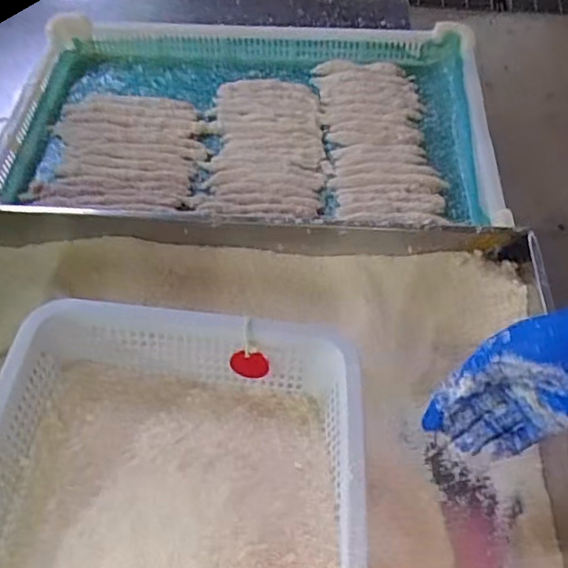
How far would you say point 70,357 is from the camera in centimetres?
50.7

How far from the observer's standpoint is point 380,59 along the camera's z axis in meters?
0.837

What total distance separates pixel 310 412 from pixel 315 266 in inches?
6.55

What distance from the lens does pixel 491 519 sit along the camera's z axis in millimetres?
500

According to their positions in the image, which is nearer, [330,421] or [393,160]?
[330,421]

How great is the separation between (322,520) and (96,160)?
0.525 meters

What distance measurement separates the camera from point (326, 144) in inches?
29.44

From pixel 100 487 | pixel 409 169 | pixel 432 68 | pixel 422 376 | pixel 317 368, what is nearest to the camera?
pixel 100 487

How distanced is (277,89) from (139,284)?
35.3cm

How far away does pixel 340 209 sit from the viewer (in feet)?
2.217

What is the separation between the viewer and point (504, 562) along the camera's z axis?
1.572ft

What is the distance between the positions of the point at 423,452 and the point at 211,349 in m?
0.210

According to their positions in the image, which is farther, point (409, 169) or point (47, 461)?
point (409, 169)

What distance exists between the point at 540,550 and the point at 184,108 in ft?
2.117

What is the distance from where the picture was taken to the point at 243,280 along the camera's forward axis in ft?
1.997

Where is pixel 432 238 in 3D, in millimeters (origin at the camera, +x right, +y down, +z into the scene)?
(144, -44, 583)

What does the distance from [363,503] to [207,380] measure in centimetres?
18.1

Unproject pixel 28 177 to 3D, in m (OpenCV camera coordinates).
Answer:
(-0.319, -0.133, 0.733)

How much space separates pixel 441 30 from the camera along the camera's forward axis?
0.834 m

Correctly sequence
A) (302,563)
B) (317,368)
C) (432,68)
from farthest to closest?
(432,68) → (317,368) → (302,563)

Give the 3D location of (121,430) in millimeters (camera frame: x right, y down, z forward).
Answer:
(-131, 117, 475)

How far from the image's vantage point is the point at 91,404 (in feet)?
1.597

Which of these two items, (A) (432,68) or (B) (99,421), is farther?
(A) (432,68)
